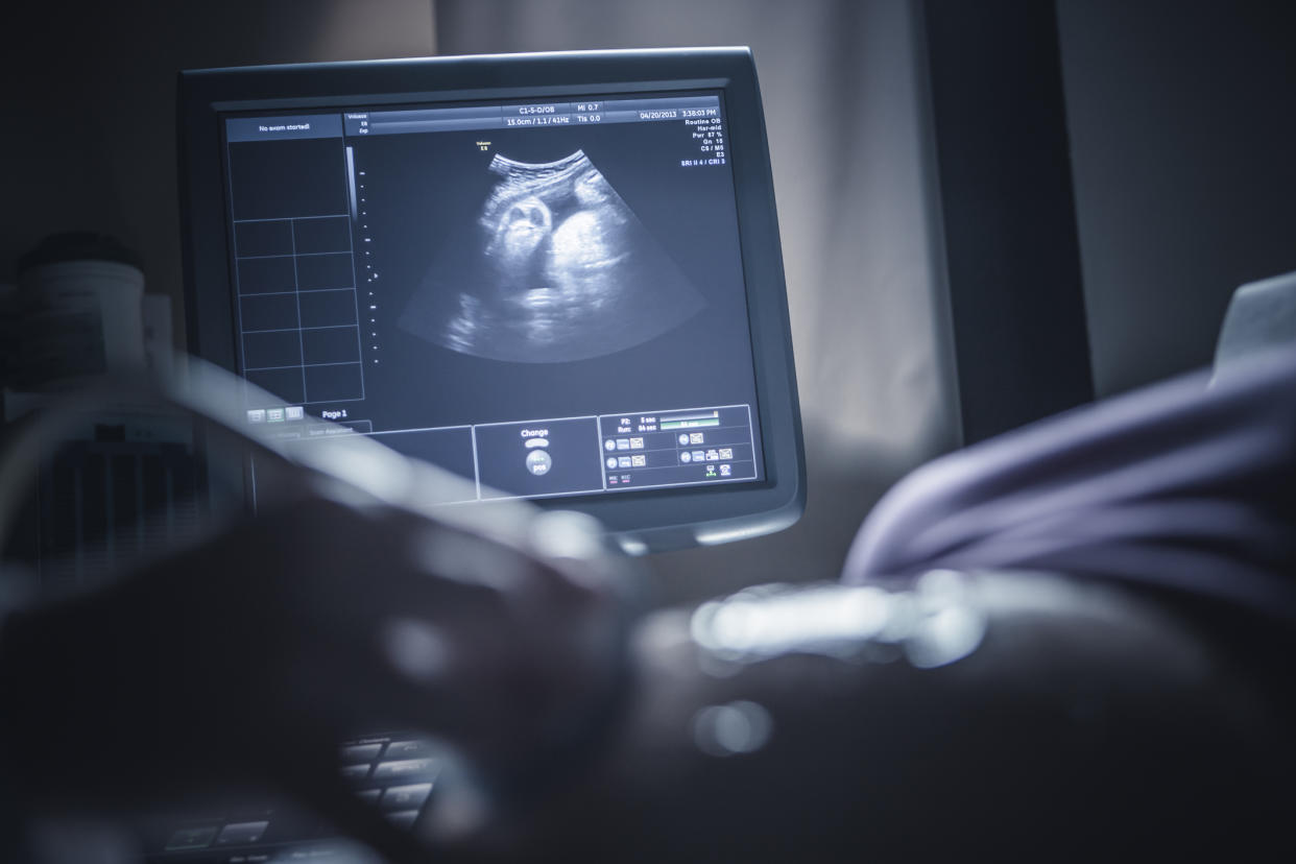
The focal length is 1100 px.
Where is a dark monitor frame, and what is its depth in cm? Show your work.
Location: (531, 79)
Endpoints: (184, 74), (796, 390)
Apparent span = √((796 - 184)² + (390 - 74)²) = 689 px
Real span ≈ 42.1 cm
Depth = focal length × real span / apparent span = 1100 × 42.1 / 689 = 67.2 cm
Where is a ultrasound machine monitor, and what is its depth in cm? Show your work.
Location: (507, 277)
Endpoints: (181, 157), (792, 375)
Apparent span = √((792 - 181)² + (375 - 157)²) = 649 px
Real span ≈ 39.4 cm
Depth = focal length × real span / apparent span = 1100 × 39.4 / 649 = 66.8 cm
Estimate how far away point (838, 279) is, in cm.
89.8
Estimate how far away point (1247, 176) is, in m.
0.88
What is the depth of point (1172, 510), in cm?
29.5
